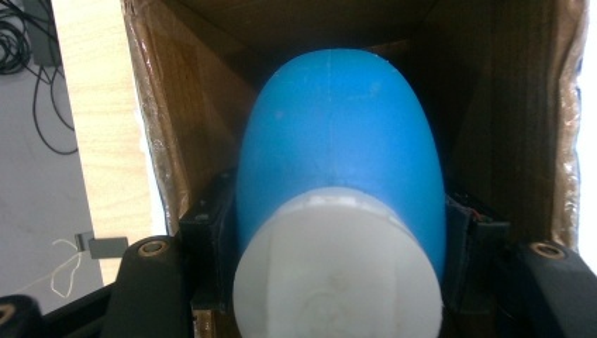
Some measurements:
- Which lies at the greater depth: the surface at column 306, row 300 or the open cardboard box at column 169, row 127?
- The open cardboard box at column 169, row 127
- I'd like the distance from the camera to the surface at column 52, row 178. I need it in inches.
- Around 44.9 inches
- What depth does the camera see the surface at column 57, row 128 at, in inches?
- Around 43.5 inches
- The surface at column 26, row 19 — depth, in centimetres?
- Around 101.9 centimetres
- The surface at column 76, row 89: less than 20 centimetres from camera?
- No
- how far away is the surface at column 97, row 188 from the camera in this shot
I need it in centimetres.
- Around 30.5 centimetres
